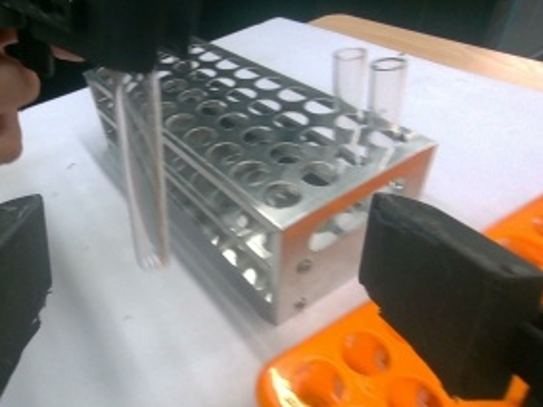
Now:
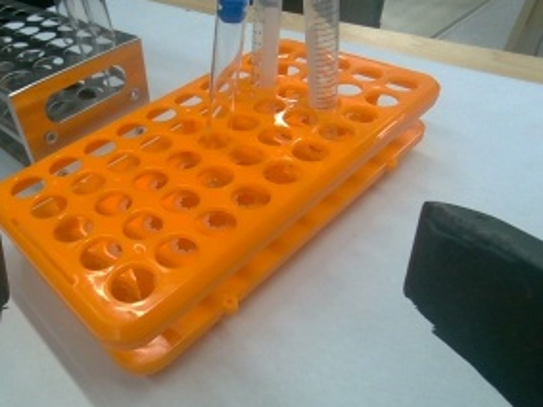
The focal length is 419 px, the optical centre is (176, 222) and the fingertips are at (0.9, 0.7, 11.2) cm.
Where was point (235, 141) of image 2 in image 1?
out of view
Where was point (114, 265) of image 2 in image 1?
out of view
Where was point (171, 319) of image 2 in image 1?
out of view
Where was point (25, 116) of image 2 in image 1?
[289, 247]
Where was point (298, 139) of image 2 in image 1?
out of view
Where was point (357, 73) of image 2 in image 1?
out of view
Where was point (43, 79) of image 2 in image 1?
[322, 204]
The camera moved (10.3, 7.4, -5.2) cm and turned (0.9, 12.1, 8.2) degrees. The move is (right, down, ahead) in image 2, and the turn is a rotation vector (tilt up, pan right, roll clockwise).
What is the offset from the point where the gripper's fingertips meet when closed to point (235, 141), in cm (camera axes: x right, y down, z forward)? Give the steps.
Same point in image 1: out of view, so can't triangulate
Estimated depth: about 22.1 cm
Right of the camera = (x - centre x) * depth / focal length = (235 - 176) * 22.1 / 419 = 3.1 cm
Down from the camera = (y - centre y) * depth / focal length = (141 - 222) * 22.1 / 419 = -4.3 cm
Offset = (right, down, depth) - fingertips = (3.1, -4.3, 22.1) - (0.9, 0.7, 11.2) = (2.2, -5.0, 10.9) cm
Would closing now pinch that exact spot? no
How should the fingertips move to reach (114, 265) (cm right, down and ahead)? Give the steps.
Same point in image 1: out of view, so can't triangulate
Estimated depth: about 16.8 cm
Right of the camera = (x - centre x) * depth / focal length = (114 - 176) * 16.8 / 419 = -2.5 cm
Down from the camera = (y - centre y) * depth / focal length = (265 - 222) * 16.8 / 419 = 1.7 cm
Offset = (right, down, depth) - fingertips = (-2.5, 1.7, 16.8) - (0.9, 0.7, 11.2) = (-3.4, 1.0, 5.6) cm
Would closing now pinch that exact spot? no
